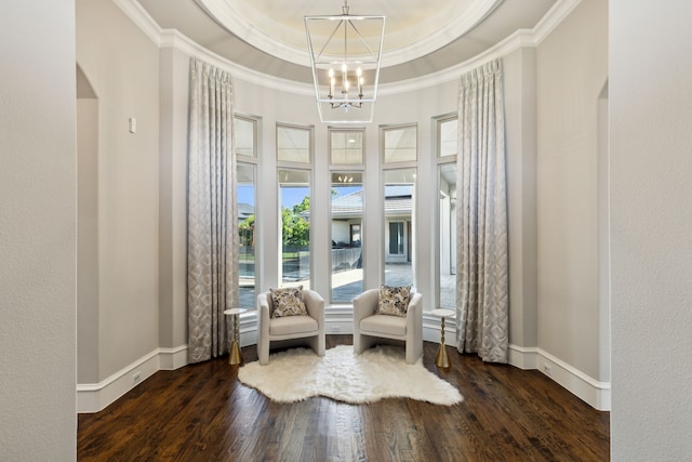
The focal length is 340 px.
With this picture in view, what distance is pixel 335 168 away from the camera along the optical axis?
5.21 metres

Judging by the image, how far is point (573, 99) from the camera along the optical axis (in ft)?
10.5

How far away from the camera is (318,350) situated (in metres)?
4.09

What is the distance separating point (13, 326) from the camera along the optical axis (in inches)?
35.1

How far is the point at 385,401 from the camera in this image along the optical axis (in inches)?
118

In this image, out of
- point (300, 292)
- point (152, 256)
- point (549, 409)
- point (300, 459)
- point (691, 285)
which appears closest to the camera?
point (691, 285)

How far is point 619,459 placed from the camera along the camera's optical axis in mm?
1094

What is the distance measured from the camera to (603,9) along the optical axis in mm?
2793

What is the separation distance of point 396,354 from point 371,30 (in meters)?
4.22

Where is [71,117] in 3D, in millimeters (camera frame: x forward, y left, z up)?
(1124, 902, 374)

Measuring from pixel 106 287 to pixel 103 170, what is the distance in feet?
3.33

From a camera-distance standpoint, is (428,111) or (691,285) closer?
(691,285)

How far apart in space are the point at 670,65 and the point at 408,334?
3.41 meters

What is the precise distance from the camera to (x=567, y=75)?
3.28 metres

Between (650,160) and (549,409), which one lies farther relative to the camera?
(549,409)

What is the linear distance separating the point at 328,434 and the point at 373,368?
49.2 inches

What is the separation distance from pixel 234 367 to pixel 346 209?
2689mm

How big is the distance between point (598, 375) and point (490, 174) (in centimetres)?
223

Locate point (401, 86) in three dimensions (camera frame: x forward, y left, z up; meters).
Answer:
(5.02, -0.82, 2.13)

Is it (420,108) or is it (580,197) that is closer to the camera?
(580,197)

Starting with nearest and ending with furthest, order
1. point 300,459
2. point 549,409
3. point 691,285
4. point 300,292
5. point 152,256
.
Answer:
point 691,285 < point 300,459 < point 549,409 < point 152,256 < point 300,292

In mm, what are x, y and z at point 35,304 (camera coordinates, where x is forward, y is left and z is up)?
(961, 875, -207)

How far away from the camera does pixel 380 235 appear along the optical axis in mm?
5156
